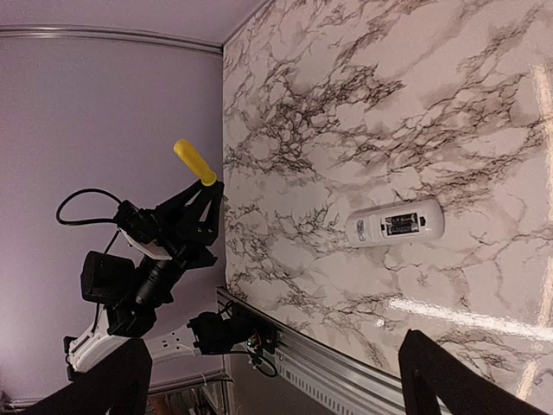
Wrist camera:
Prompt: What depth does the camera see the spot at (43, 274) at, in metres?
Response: 0.594 metres

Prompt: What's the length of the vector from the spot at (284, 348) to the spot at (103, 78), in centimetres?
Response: 81.4 centimetres

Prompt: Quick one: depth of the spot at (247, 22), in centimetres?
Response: 66.2 centimetres

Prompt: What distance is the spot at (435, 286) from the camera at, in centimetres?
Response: 29.9 centimetres

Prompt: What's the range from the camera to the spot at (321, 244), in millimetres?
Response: 468 millimetres

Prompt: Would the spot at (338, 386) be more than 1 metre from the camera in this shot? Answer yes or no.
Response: no

